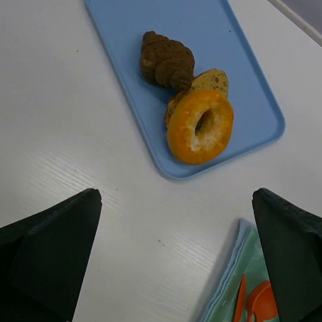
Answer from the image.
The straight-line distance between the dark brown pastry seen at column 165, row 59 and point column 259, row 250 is 26.8 cm.
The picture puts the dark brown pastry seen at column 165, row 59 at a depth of 33.9 cm.
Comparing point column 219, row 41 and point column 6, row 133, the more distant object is point column 219, row 41.
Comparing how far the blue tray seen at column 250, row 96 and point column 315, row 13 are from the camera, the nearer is the blue tray seen at column 250, row 96.
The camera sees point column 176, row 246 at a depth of 33.9 cm.
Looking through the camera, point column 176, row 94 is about 35.3 cm away.
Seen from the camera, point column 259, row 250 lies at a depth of 34.9 cm.
